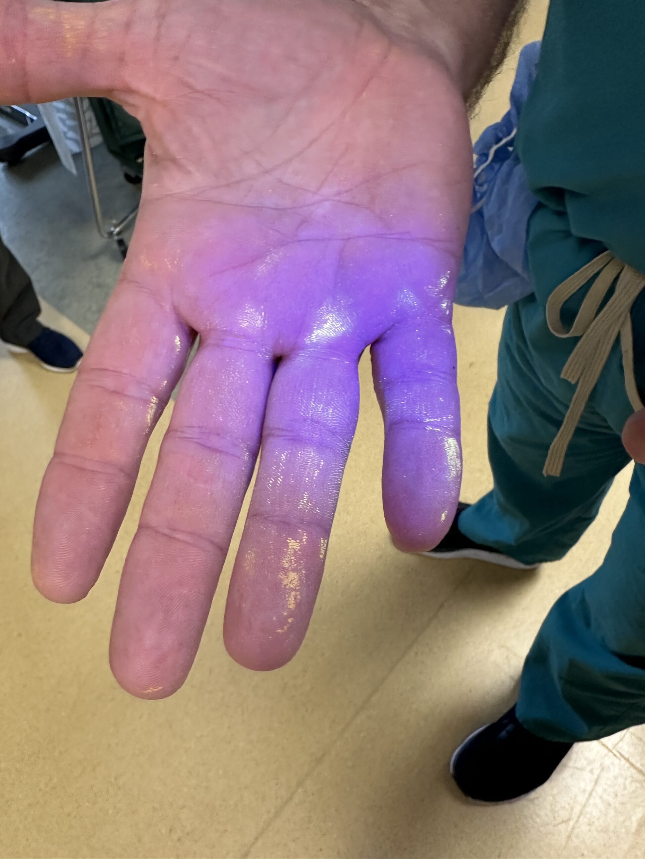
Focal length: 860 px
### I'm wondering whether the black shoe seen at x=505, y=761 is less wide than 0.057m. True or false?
False

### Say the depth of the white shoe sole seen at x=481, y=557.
1.37m

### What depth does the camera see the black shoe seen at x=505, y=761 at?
1.17m

